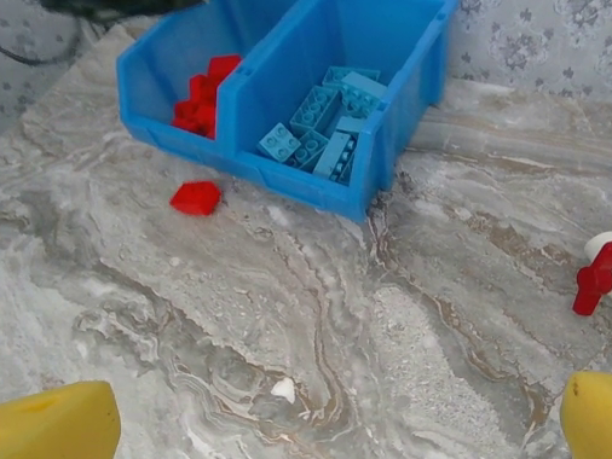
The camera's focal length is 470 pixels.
Out of pixel [588, 100] and the table at pixel [309, 329], closest to the camera is the table at pixel [309, 329].
The camera is separated from pixel [346, 176] by 481 millimeters.
Pixel [330, 57] has a depth from the camera of 566 millimeters.
Between pixel [325, 360] and pixel [144, 302], the nearer to the camera turns out to be pixel [325, 360].
In camera coordinates, pixel [131, 236] has a depth of 520 millimeters.
Pixel [286, 145] sits 487 millimeters from the camera.
